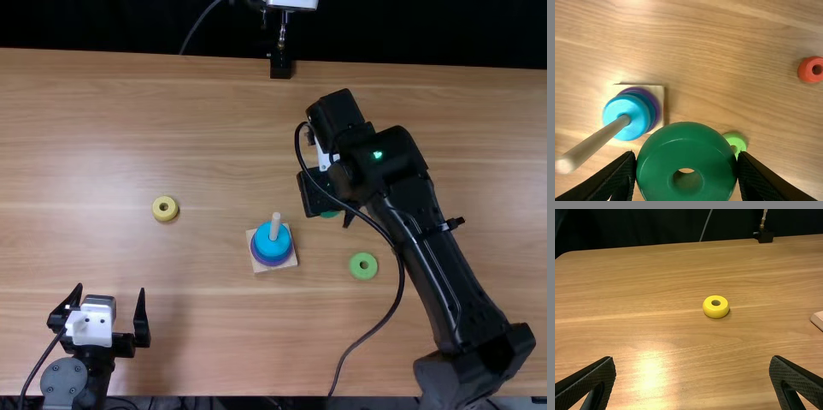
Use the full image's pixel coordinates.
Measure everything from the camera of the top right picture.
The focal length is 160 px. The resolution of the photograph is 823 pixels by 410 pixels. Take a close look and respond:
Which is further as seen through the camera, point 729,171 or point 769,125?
point 769,125

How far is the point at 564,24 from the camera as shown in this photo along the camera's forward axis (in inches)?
10.41

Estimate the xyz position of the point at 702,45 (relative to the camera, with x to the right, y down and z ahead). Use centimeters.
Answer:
(2.8, -9.3, 27.0)

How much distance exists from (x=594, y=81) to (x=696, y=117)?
0.625ft

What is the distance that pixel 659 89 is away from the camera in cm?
26.7

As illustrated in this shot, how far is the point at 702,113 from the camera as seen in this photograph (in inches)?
11.52

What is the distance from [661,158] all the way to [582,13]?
0.293 metres

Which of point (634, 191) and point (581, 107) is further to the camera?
point (634, 191)

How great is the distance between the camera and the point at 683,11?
0.260 meters

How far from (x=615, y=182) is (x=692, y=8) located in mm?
267

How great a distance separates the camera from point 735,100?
288 mm

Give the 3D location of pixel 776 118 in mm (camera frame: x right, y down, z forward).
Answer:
(163, 32, 294)

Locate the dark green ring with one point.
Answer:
(687, 147)

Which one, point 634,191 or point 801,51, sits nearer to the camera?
point 801,51

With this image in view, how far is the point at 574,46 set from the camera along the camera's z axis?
0.271 meters

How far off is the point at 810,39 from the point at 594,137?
342 mm

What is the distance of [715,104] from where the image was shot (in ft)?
0.949

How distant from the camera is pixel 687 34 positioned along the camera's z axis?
267 mm
